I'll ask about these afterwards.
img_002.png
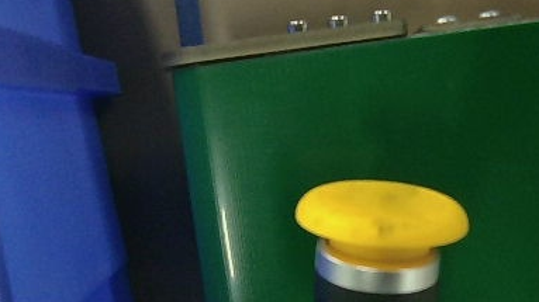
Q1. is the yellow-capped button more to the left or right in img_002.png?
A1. right

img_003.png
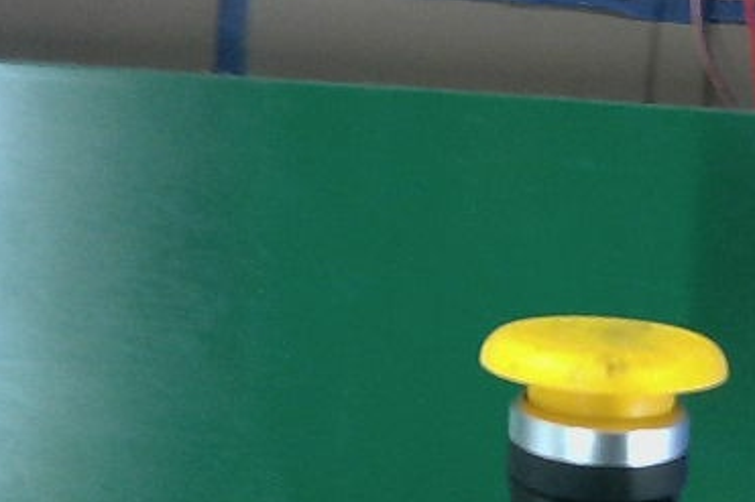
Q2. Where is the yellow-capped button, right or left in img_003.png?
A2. right

